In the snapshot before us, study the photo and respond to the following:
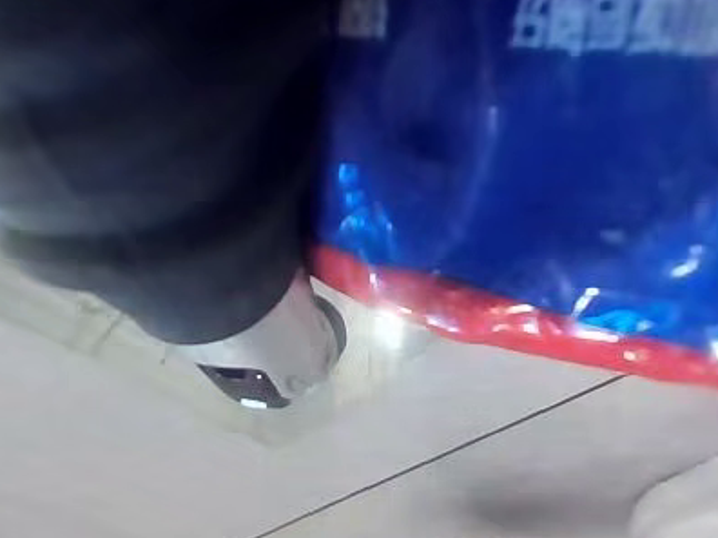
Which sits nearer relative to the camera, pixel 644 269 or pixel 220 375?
pixel 644 269

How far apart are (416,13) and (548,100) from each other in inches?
0.73

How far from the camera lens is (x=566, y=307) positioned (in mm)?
75

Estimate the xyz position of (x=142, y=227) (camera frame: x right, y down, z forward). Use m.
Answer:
(-0.028, -0.006, 0.070)

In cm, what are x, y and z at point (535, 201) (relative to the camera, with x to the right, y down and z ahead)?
(2.1, -0.8, 7.1)

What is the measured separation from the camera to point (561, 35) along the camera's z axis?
0.202ft

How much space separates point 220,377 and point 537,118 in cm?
6.2

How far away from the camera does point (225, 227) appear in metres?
0.074

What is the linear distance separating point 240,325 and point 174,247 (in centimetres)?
1.7

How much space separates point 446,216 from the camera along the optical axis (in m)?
0.077

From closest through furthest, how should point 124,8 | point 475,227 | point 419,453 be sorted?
point 124,8
point 475,227
point 419,453

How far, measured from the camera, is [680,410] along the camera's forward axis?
27.12 inches

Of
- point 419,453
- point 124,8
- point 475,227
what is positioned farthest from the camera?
point 419,453

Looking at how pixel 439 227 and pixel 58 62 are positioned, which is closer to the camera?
pixel 58 62

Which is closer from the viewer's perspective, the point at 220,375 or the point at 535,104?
the point at 535,104

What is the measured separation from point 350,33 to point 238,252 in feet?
0.104

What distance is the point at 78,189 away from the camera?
0.204ft

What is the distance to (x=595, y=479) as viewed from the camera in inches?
31.90

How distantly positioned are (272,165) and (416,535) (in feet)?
3.367

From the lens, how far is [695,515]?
72.7cm

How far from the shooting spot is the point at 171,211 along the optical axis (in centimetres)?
7.0

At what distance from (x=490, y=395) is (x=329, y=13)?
66.6 cm

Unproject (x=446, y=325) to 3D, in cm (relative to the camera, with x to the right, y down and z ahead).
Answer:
(1.3, 0.9, 8.7)
